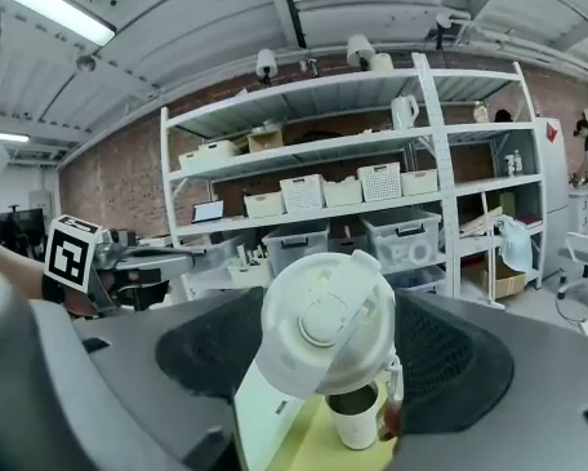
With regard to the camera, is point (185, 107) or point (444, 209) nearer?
point (444, 209)

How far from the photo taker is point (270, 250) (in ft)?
4.244

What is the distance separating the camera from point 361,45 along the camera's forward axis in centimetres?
88.2

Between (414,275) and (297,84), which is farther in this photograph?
(414,275)

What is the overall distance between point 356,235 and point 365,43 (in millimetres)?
1450

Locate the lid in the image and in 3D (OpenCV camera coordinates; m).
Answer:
(326, 321), at (0.016, 0.046, 0.100)

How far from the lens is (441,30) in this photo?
28.94 inches

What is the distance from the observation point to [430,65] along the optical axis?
1200 mm

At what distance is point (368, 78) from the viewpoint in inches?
36.20

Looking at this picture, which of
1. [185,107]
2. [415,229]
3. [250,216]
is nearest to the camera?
[415,229]

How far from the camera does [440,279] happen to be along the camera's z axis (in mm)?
1143

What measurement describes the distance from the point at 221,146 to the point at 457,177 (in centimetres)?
215.1

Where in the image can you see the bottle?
(357, 412)

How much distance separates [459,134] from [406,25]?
1169 mm

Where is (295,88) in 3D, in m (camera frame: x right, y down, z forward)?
(-0.020, -0.936, 1.038)

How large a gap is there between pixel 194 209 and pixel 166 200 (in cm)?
30.3

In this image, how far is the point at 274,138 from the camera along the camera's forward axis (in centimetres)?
123.6

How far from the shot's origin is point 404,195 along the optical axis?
1.053 meters

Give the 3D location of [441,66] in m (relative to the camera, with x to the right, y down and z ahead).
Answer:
(1.489, -1.723, 1.169)
